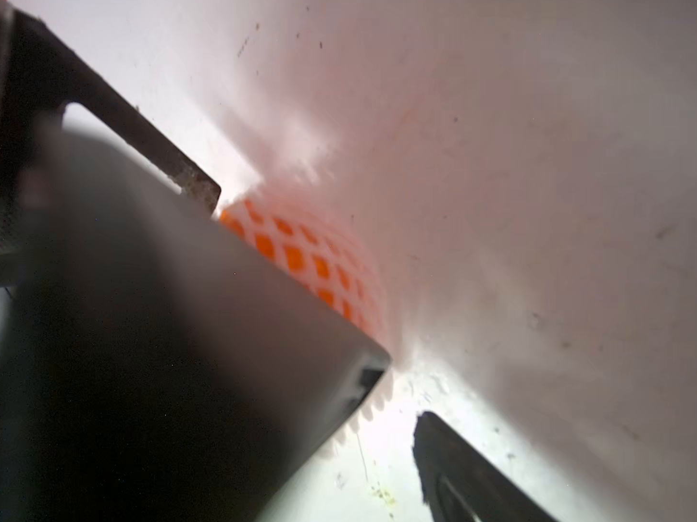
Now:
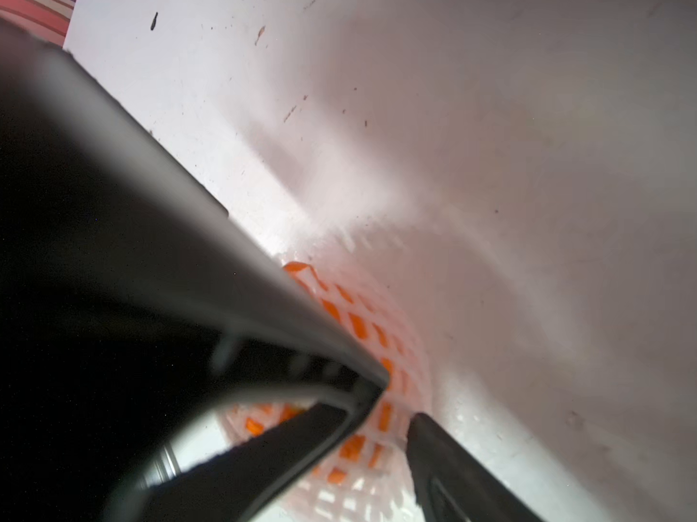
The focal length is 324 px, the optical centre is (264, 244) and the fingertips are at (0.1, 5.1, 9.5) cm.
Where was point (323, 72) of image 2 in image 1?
out of view
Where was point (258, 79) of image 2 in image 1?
[209, 14]
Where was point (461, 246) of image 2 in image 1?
[421, 162]
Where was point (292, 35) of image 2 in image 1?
out of view
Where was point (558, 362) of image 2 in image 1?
[519, 268]
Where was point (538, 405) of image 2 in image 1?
[501, 314]
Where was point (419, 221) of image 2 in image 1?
[378, 142]
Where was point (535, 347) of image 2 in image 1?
[497, 256]
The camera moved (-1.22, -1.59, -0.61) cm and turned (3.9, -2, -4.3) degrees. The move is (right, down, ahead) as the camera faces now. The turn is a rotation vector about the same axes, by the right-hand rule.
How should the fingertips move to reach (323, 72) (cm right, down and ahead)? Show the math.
Match in image 1: out of view, so can't triangulate
Depth by eye ≈ 16.3 cm
Right of the camera ≈ 3.0 cm
Down from the camera ≈ -8.1 cm
Offset = (right, down, depth) - fingertips = (3.0, -8.1, 16.3) - (0.1, 5.1, 9.5) = (2.9, -13.2, 6.8) cm
Between the fingers? no
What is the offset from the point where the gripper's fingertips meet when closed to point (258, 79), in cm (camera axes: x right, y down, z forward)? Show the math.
Match in image 1: (209, 14)
Lens distortion: small
With the camera's turn undone = (209, 14) rotated by (-3.9, 2, 4.3) degrees = (238, 44)
Parallax in y = 44 - 79 = -35 px
Pixels from centre = 44 - 244 = -200 px
Depth = (focal length · move down - pixels from centre · move ahead) / parallax = (324 · (-1.59) - (-200) · (-0.61)) / (-35) = (-515.16 - 122) / (-35) = -637.16 / (-35) = 18.2 cm
Right of the camera ≈ -0.3 cm
Down from the camera ≈ -8.7 cm
Offset = (right, down, depth) - fingertips = (-0.3, -8.7, 18.2) - (0.1, 5.1, 9.5) = (-0.4, -13.8, 8.7) cm
Between the fingers? no
